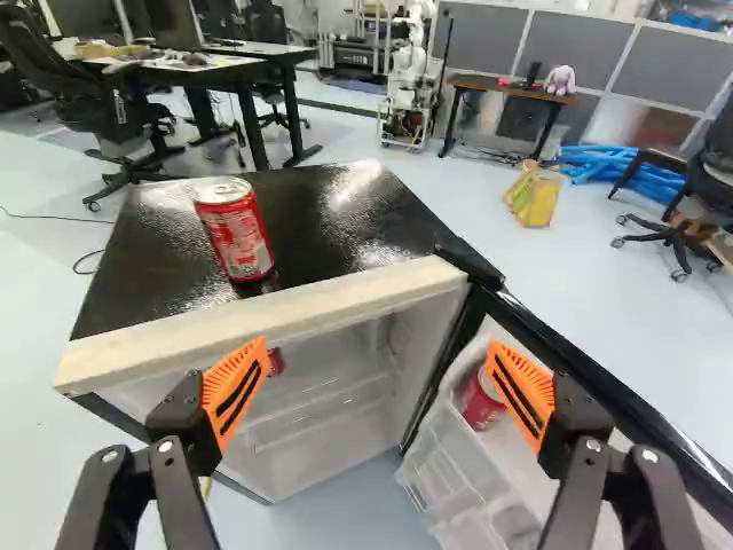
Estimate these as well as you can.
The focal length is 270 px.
Could you tell me the width of the red-and-silver can? I need it in inches. Answer: about 2.1 in
Distance of the door rack relative to the fridge? I need it in inches. Answer: about 16.2 in
how long is the red-and-silver can
I need it in inches. Answer: about 4.5 in
Compute the depth of the yellow bag in camera coordinates. I need it in inches. Answer: about 74.6 in
